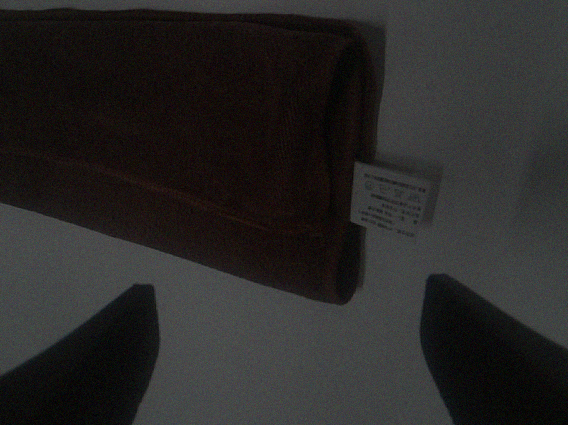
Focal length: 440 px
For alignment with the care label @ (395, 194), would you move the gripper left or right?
right

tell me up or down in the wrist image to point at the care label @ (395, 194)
up

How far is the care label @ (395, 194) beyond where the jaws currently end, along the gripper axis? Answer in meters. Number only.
0.057

